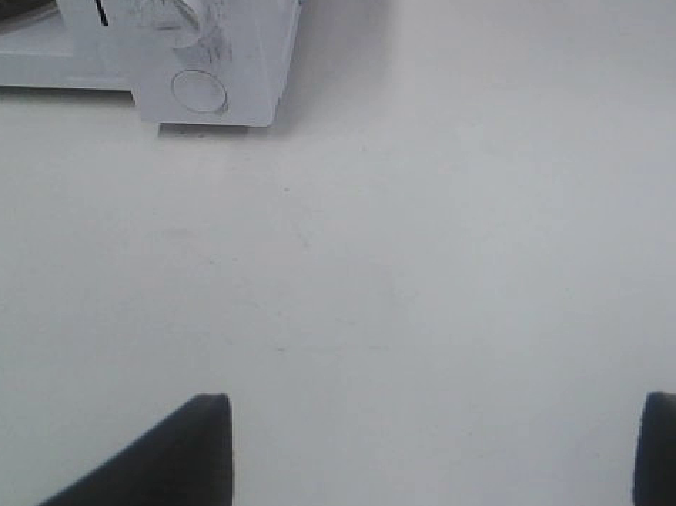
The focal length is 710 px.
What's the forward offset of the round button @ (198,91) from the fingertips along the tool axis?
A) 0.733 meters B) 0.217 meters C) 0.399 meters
C
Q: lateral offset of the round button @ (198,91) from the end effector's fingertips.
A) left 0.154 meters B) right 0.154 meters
A
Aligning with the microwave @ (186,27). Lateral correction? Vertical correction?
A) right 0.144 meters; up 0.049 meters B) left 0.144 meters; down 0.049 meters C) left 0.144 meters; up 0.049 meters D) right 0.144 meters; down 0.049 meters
C
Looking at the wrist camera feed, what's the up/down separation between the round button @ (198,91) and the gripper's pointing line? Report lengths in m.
Up 0.006 meters.
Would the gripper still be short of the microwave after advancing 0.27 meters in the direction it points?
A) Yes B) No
A
